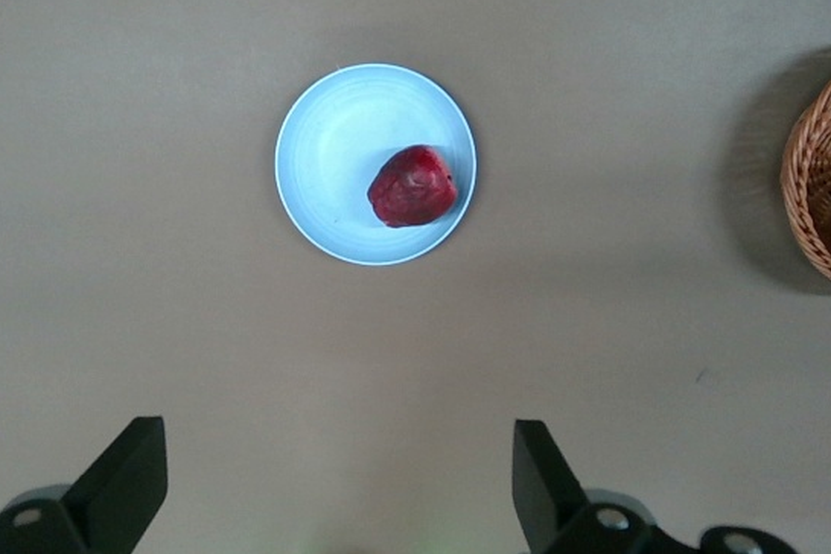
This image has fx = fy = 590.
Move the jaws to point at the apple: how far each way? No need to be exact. Correction is 2 inches right and 3 inches up.
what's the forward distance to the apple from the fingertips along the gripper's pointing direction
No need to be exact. Around 15 inches forward.
